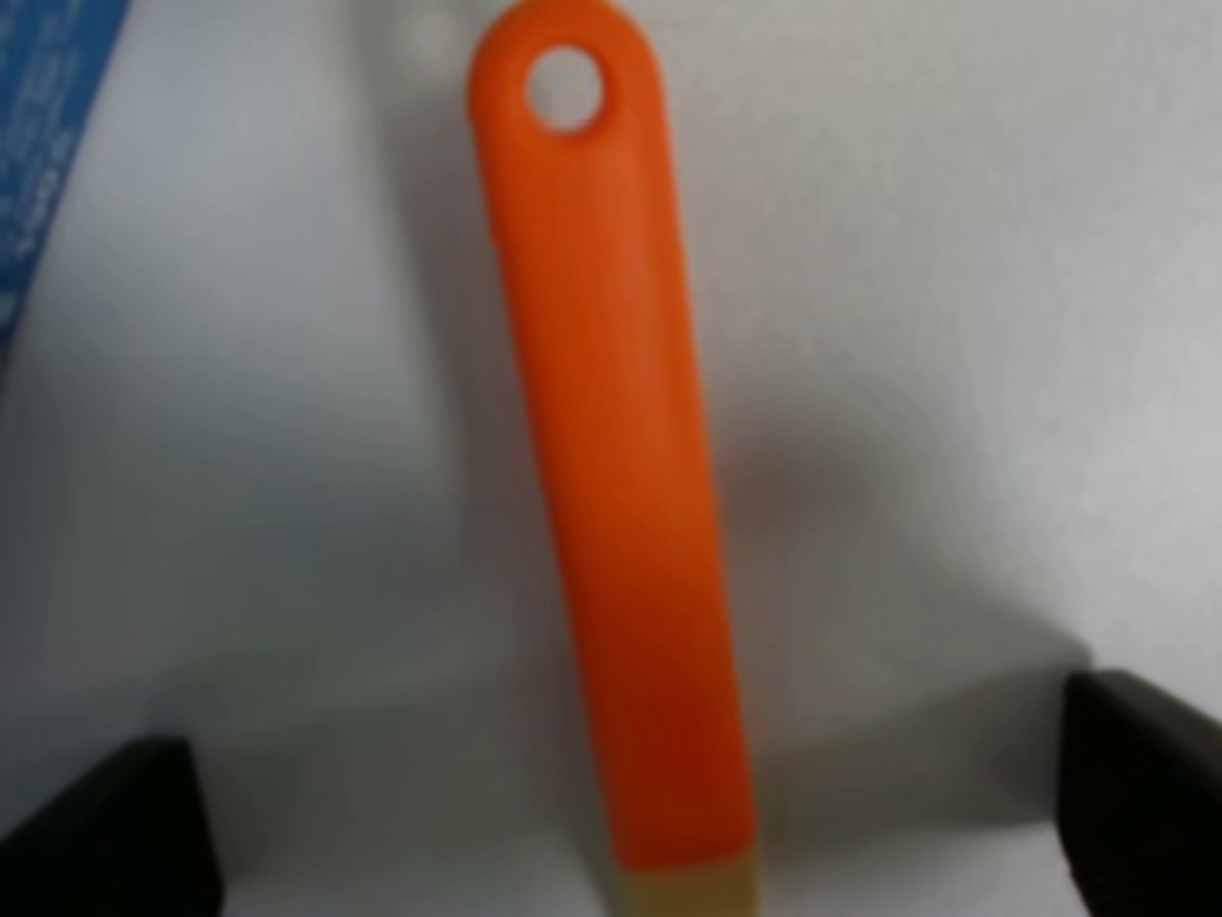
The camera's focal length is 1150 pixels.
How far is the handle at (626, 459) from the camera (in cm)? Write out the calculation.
Actual size: about 1.4 cm
Endpoints: (541, 472), (709, 447)
Apparent size = sqrt((709 - 541)^2 + (472 - 447)^2) = 170 px
Depth = focal length * actual size / apparent size = 1150 * 1.4 / 170 = 9.5 cm
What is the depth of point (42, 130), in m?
0.097
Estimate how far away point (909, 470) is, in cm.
11.5
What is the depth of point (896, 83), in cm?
10.5
